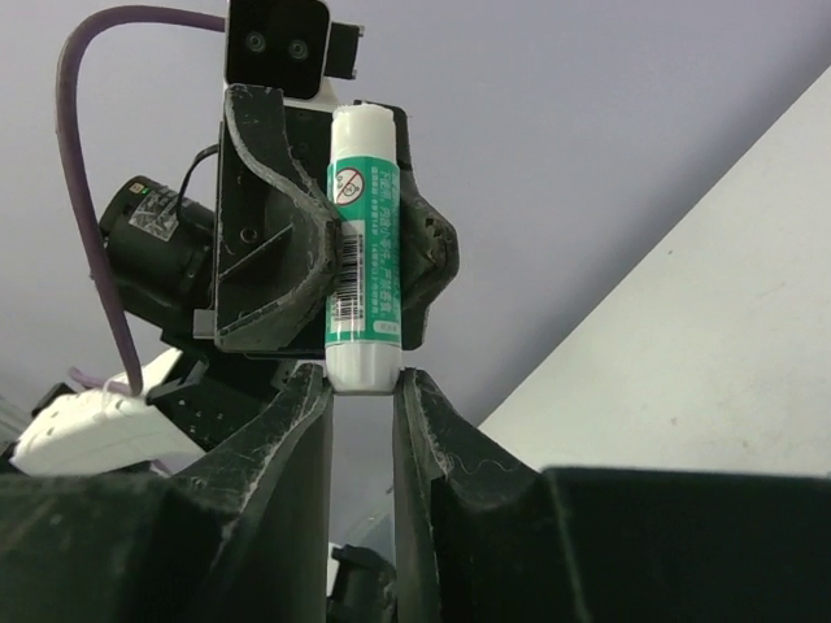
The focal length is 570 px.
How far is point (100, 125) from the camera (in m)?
0.636
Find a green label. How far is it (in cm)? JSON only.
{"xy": [365, 301], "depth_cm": 13.6}
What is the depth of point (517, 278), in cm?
72.6
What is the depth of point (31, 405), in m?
0.761
